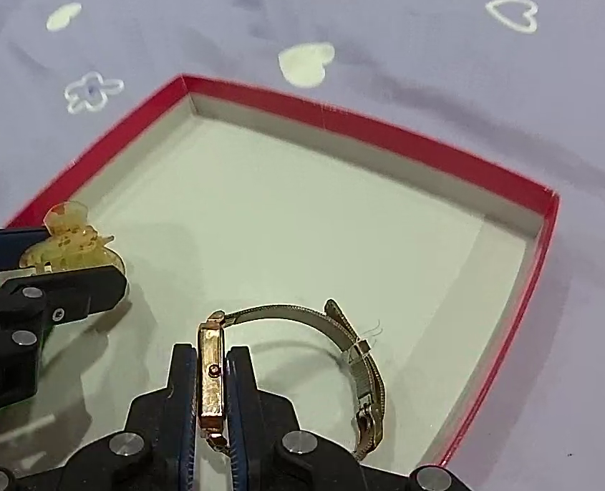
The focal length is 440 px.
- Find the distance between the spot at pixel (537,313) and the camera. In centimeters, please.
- Approx. 15.8 centimeters.
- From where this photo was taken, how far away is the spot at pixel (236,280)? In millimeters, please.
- Approx. 183 millimeters.
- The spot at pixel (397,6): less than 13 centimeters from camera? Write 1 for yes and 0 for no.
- 0
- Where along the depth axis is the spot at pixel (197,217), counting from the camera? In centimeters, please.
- Approx. 20.6 centimeters.
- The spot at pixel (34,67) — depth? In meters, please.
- Approx. 0.290 meters.
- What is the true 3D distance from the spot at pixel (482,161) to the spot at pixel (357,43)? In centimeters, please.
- Approx. 13.1 centimeters.
